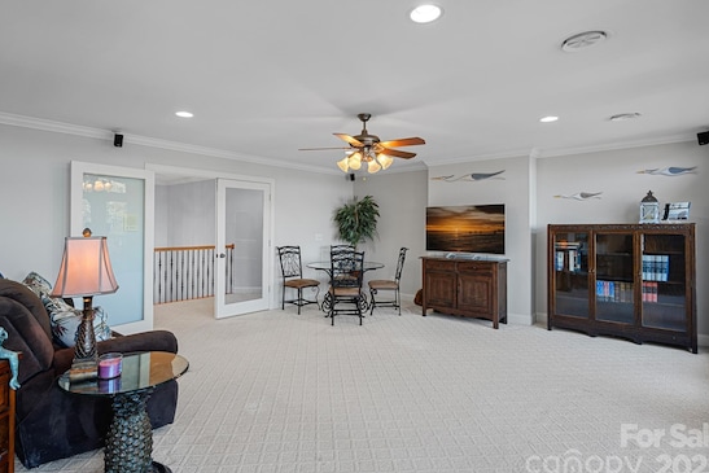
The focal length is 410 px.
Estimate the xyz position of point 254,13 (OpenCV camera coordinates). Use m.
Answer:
(-0.52, -1.16, 2.07)

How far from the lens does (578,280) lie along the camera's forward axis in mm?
5224

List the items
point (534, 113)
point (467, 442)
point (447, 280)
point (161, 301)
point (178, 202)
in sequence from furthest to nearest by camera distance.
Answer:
point (178, 202) → point (161, 301) → point (447, 280) → point (534, 113) → point (467, 442)

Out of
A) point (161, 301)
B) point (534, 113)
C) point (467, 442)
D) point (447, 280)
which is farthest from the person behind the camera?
point (161, 301)

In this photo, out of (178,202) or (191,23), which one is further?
(178,202)

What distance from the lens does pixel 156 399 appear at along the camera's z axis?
8.68 ft

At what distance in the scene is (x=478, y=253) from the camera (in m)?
5.93

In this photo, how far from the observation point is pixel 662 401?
128 inches

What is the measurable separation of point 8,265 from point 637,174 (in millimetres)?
7048

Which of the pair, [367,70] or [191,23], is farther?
[367,70]

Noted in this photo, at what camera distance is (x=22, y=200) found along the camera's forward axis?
399 centimetres

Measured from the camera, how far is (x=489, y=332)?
17.3ft

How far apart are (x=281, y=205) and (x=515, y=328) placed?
389 centimetres

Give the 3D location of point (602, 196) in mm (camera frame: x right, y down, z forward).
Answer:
(3164, -520, 5333)

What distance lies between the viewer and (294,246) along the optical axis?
6.79 m

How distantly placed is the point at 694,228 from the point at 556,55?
311 centimetres

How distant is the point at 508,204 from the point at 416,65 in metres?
3.66

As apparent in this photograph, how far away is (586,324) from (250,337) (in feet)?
13.3

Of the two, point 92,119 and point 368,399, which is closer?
point 368,399

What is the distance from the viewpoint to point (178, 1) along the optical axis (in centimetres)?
196

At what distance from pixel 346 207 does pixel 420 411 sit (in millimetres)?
4839

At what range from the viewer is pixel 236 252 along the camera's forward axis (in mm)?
6355

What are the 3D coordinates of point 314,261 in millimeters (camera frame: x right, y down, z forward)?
(-722, 431, 7210)
